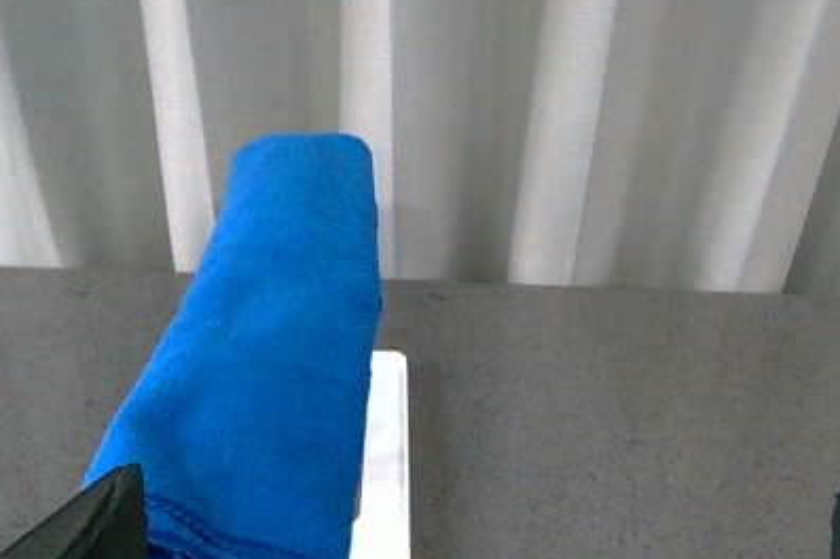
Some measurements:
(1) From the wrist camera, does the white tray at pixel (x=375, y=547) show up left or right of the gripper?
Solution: Left.
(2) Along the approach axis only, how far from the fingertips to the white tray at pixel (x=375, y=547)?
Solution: ~256 mm.
